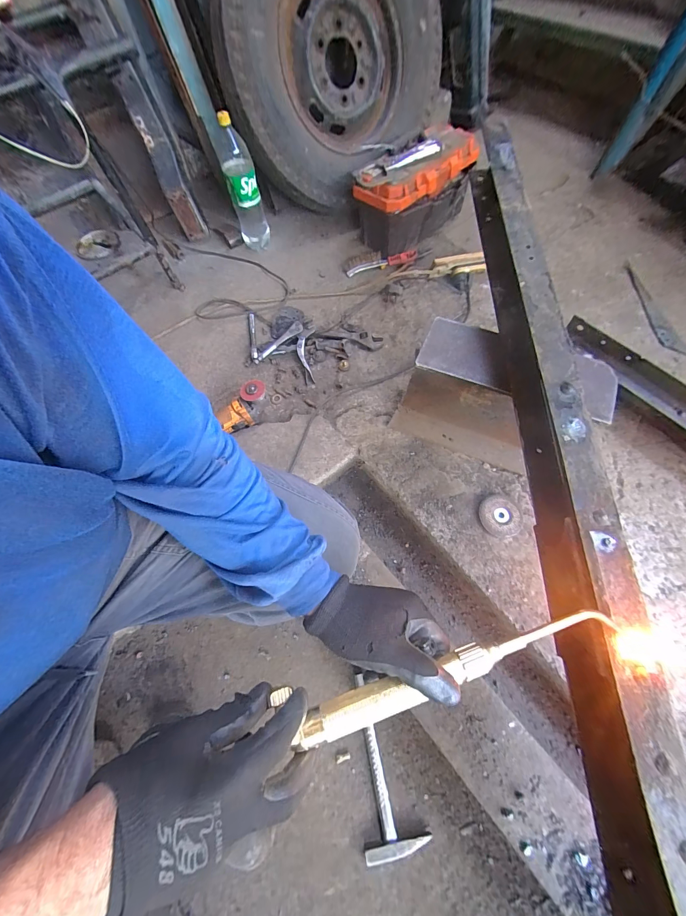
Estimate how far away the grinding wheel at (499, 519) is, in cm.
68.7
